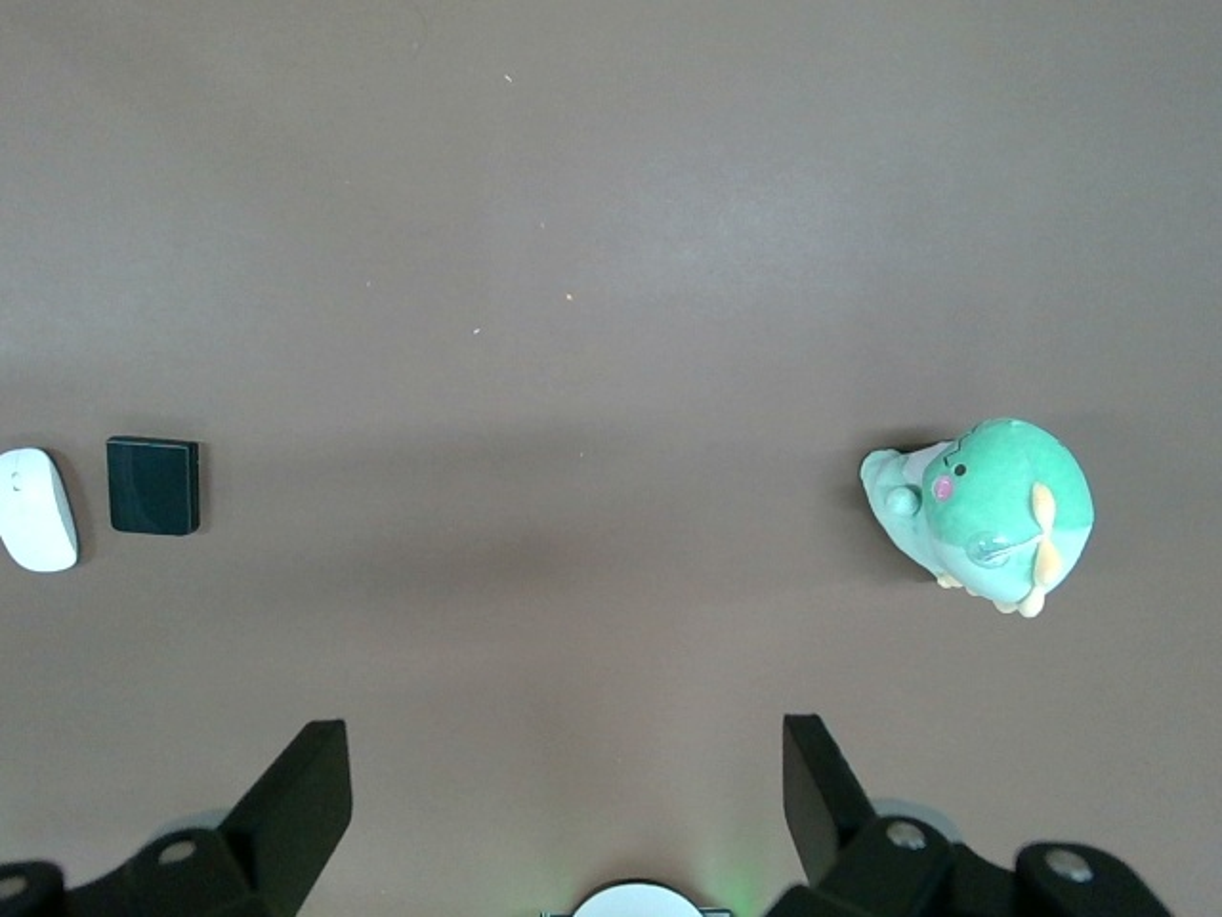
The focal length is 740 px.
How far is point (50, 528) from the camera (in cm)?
64.8
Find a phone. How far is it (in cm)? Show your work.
Position in the image: (153, 486)
Edges: (152, 438), (152, 533)
Span in the image = 533 - 438 = 95 px
True span ≈ 8.5 cm
Depth = focal length * true span / span in the image = 740 * 8.5 / 95 = 66.2 cm
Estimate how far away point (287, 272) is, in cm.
61.9
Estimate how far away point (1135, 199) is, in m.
0.59
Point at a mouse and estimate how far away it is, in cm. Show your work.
Position in the image: (39, 511)
Edges: (39, 449), (39, 572)
Span in the image = 572 - 449 = 123 px
True span ≈ 11.3 cm
Depth = focal length * true span / span in the image = 740 * 11.3 / 123 = 68.0 cm
